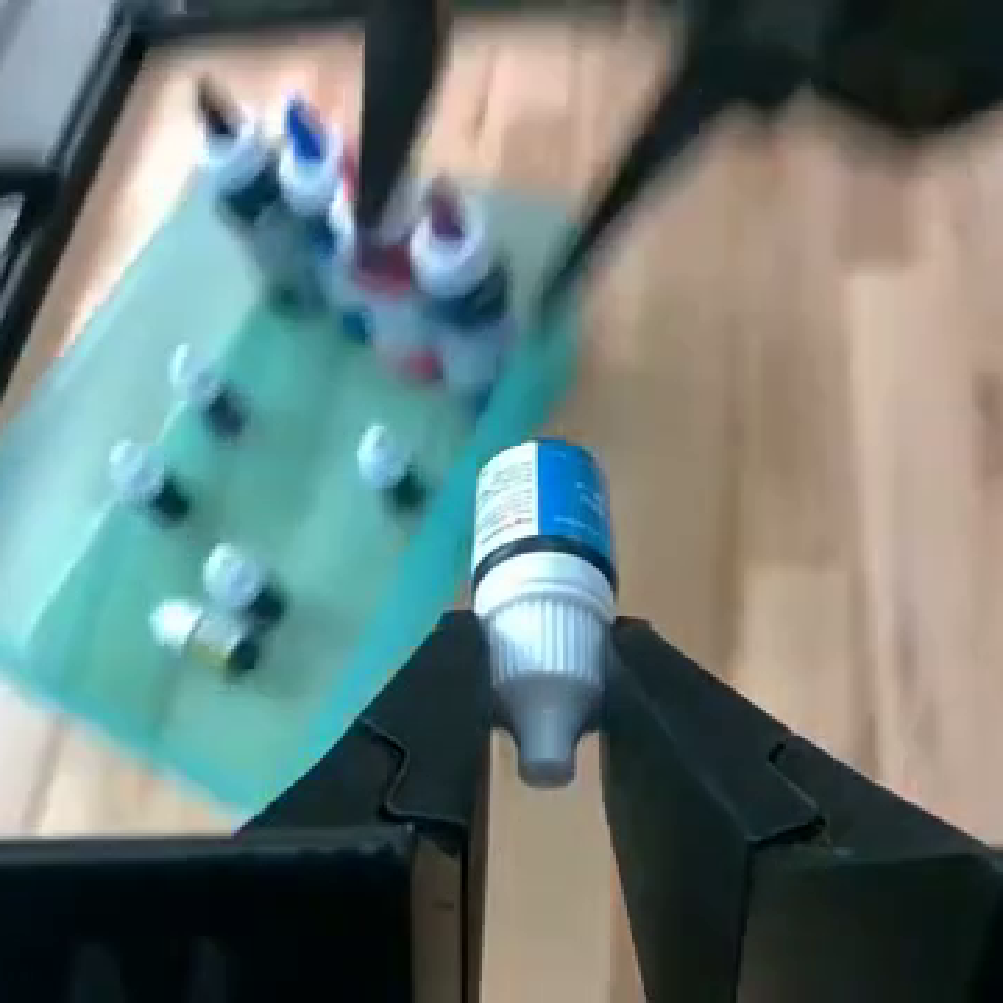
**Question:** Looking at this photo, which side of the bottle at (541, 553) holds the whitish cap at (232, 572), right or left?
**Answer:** Left

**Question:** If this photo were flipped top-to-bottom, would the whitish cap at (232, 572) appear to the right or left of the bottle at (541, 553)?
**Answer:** Left

